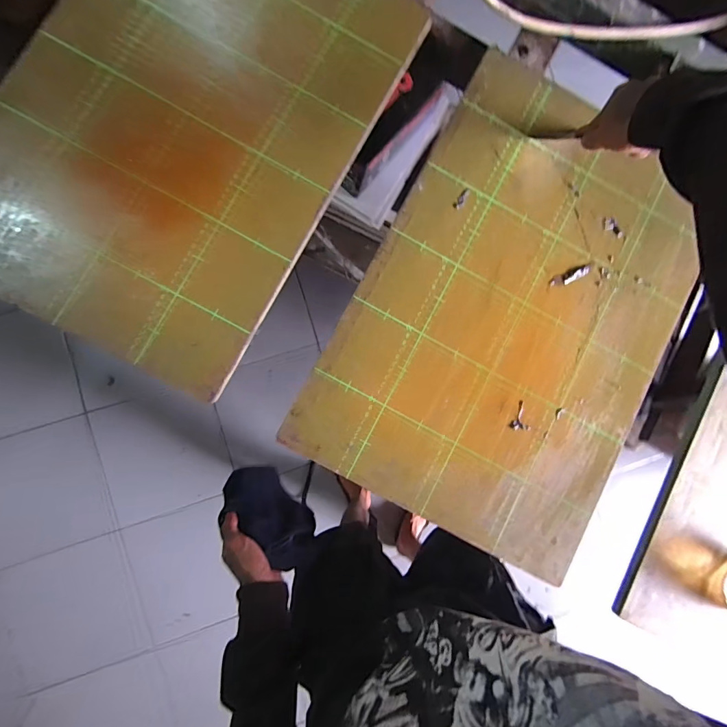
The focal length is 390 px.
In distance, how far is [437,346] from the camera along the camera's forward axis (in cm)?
49.8

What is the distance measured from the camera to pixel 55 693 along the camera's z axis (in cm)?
123.1

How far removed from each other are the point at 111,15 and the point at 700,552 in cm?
99.6

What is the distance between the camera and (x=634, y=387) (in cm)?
51.0

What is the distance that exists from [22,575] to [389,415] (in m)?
1.580

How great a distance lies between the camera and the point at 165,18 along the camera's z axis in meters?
0.484

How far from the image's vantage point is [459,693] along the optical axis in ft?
1.040

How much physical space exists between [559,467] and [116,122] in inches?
27.52

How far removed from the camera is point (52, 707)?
121.0 cm

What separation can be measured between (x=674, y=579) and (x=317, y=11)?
86.3cm

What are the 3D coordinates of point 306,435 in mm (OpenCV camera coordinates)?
(-69, 88, 473)

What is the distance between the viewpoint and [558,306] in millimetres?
514

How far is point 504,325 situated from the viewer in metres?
0.515

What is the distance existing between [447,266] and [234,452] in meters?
1.025

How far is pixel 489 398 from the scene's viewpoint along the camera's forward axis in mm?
498

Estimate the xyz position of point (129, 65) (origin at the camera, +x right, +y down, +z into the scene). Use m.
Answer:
(-0.284, -0.362, 0.474)

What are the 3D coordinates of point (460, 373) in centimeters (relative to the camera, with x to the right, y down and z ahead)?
(12.4, 1.3, 50.0)

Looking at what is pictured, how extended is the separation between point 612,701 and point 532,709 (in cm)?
6.7
